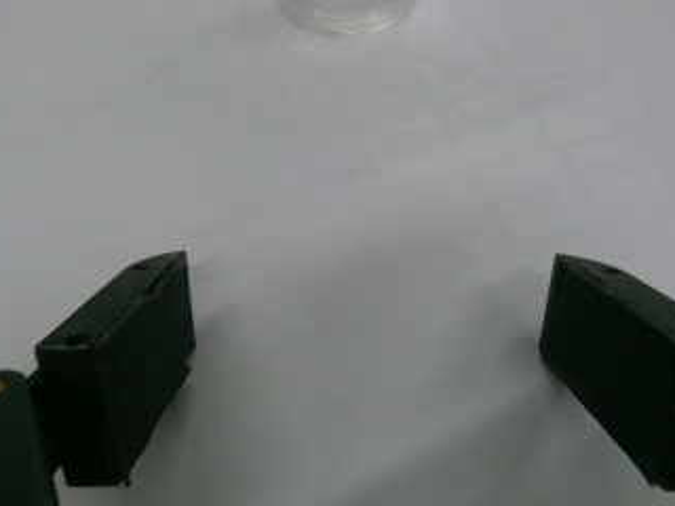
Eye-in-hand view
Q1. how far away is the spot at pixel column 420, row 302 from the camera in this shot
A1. Roughly 11.4 centimetres.

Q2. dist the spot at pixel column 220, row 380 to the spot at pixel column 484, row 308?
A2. Roughly 6.5 centimetres.

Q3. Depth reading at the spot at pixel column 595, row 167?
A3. Roughly 13.6 centimetres.

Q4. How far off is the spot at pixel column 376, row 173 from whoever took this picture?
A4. Roughly 13.3 centimetres.

